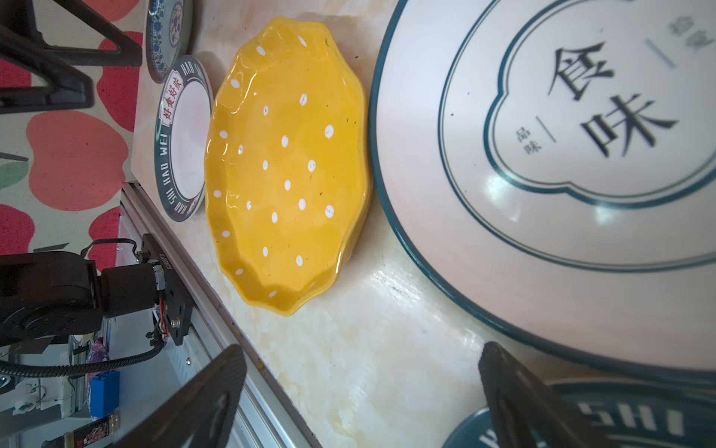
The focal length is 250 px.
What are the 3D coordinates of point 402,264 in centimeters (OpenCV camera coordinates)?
(2.4, 2.7, 14.5)

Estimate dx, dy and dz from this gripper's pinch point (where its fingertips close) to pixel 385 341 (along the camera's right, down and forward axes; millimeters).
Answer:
(15, 22, 57)

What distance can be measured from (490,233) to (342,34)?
0.507 ft

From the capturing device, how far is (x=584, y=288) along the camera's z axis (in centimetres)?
9.7

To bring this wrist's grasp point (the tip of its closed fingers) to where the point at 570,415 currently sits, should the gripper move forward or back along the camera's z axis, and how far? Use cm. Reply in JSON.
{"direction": "back", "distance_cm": 3.3}

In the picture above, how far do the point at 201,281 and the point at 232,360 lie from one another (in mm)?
276

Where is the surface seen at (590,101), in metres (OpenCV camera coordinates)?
(0.088, -0.040, 0.096)

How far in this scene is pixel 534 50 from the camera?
0.106 metres

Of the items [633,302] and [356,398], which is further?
[356,398]

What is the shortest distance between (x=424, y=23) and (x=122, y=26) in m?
0.637

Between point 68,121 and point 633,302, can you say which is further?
point 68,121

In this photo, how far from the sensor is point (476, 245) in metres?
0.117

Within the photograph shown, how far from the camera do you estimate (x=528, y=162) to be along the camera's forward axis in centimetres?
10.8

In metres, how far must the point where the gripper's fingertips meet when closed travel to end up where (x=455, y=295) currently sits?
0.050

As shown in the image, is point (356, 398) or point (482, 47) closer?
point (482, 47)

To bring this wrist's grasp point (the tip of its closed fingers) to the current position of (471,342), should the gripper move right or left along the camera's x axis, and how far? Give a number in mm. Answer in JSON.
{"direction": "right", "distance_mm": 55}

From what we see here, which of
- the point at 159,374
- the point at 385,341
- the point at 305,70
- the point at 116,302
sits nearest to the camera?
the point at 385,341

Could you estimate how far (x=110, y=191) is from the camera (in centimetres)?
54.5

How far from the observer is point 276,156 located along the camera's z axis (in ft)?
0.668

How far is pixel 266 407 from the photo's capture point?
22.9 cm

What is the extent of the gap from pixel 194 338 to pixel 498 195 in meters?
0.385

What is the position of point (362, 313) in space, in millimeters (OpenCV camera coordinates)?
(1, 60, 162)

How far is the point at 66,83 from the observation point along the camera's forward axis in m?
0.122

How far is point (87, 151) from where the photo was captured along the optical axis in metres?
0.494

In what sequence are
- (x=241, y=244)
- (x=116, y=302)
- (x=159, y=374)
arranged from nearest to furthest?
(x=241, y=244), (x=116, y=302), (x=159, y=374)

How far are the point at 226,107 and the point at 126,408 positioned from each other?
26.38 inches

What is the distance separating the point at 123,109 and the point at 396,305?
0.671m
